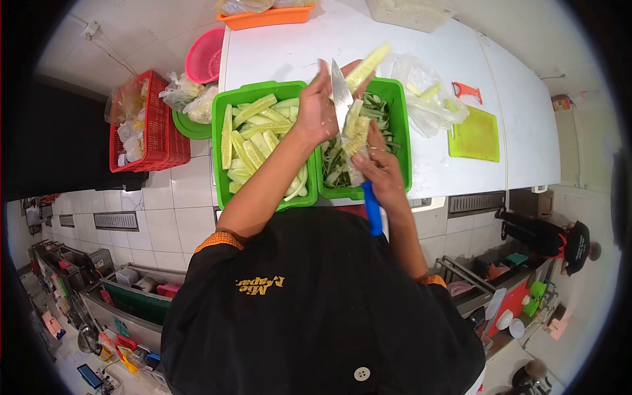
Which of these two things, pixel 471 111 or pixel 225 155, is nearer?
pixel 225 155

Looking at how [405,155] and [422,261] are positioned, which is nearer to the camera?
[422,261]

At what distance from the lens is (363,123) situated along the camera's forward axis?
269mm

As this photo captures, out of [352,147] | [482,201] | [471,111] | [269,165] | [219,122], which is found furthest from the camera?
[482,201]

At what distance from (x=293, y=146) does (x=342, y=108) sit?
0.100 meters

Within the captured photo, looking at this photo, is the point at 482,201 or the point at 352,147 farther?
the point at 482,201

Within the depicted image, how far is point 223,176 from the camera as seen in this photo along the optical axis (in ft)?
1.523

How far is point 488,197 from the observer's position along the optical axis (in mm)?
1699

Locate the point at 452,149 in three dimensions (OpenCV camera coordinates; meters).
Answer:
(0.456, -0.169, 0.568)

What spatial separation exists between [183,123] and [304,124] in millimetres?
951

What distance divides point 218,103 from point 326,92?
28.7 centimetres

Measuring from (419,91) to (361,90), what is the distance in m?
0.371

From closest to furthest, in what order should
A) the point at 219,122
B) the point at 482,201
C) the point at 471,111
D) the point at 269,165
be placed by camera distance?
the point at 269,165 < the point at 219,122 < the point at 471,111 < the point at 482,201

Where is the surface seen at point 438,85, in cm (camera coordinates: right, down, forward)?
(41.9, -39.4, 53.2)

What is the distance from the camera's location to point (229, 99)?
0.426 metres

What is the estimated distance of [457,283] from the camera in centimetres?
113.0

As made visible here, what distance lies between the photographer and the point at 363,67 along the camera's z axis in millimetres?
277

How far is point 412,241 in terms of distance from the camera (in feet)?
1.146

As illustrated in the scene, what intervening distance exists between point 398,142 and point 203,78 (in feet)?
2.957

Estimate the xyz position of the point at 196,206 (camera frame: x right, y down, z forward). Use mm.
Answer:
(-969, 61, 1413)

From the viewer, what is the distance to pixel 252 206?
0.328m

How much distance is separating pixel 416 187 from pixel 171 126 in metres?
1.481

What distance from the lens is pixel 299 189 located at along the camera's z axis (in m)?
0.476
